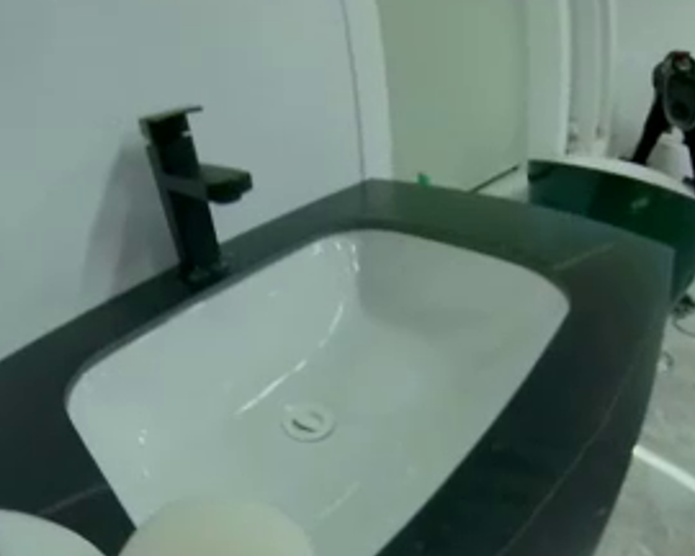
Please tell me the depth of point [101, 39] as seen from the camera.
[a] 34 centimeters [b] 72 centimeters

[a] 34 centimeters

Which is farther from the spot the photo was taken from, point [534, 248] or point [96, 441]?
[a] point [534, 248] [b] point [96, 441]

[a] point [534, 248]

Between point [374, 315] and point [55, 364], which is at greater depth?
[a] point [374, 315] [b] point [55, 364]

[a] point [374, 315]

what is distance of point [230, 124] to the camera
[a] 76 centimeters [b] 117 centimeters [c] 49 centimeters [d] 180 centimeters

[c] 49 centimeters

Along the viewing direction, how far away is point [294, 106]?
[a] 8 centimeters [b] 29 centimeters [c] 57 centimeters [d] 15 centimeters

[c] 57 centimeters

